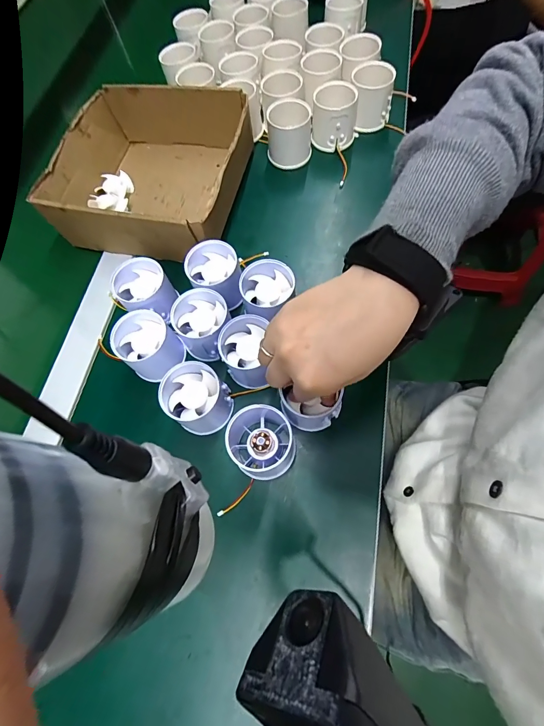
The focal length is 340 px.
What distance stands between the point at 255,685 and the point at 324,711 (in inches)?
0.80

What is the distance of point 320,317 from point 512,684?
252 mm

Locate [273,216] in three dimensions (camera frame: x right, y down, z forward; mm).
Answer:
(2, -181, 424)

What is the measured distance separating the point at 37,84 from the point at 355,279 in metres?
1.416

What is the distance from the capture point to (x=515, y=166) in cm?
22.1

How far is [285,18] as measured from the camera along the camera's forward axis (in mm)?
494

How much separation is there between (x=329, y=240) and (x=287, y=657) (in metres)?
0.382

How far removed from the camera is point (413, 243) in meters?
0.199

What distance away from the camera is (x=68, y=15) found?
0.936 meters

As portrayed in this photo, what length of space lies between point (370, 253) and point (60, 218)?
0.342 m

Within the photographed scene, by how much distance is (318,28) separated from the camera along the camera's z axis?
0.462 metres

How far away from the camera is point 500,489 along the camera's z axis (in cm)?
23.6

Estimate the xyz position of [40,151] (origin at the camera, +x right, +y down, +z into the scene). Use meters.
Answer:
(-0.827, -0.754, 1.224)

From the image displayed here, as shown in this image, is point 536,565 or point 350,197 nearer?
point 536,565

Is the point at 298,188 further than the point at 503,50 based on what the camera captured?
Yes

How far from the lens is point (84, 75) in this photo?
1.101 meters

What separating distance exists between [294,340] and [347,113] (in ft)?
1.145

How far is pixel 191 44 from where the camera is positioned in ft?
1.581

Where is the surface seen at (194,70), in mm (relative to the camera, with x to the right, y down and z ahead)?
(-102, -383, 450)

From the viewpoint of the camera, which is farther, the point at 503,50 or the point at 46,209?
the point at 46,209

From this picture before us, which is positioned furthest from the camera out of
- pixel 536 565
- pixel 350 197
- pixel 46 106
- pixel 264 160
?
pixel 46 106

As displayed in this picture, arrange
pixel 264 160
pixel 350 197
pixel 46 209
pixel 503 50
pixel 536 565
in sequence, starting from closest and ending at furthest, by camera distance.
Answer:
pixel 536 565 → pixel 503 50 → pixel 46 209 → pixel 350 197 → pixel 264 160

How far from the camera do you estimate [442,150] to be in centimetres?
22.1
